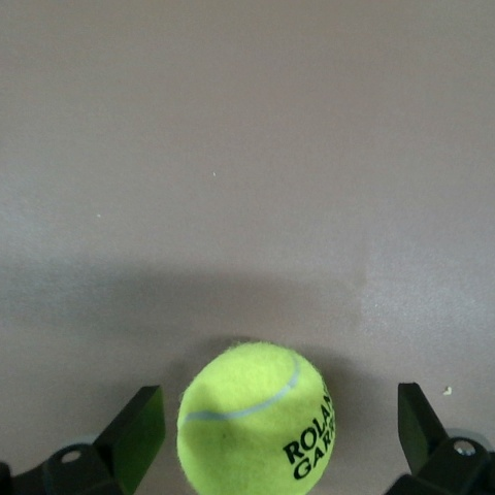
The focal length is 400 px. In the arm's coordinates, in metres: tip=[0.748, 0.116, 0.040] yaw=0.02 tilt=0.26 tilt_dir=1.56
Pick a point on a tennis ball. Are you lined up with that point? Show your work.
Tennis ball: at (256, 423)
Going straight down, the gripper lands at: (281, 394)
Gap right in the image ≈ -0.009 m
Gap up in the image ≈ -0.007 m
Image right, in the arm's axes = (cos(yaw), sin(yaw)) = (cos(0.02), sin(0.02)) = (1.000, 0.020)
Image up, in the arm's axes = (-sin(yaw), cos(yaw)) = (-0.020, 1.000)
Move = gap right × image right + gap up × image up = -0.009 × (1.000, 0.020) + (-0.007) × (-0.020, 1.000) = (-0.009, -0.007) m
Goal = tip + move = (0.748, 0.116) + (-0.009, -0.007) = (0.739, 0.109) m
Distance to move = √((-0.009)² + (-0.007)²) = 0.011 m
Lined up (within 0.02 m)? 0.011 < 0.02, so yes
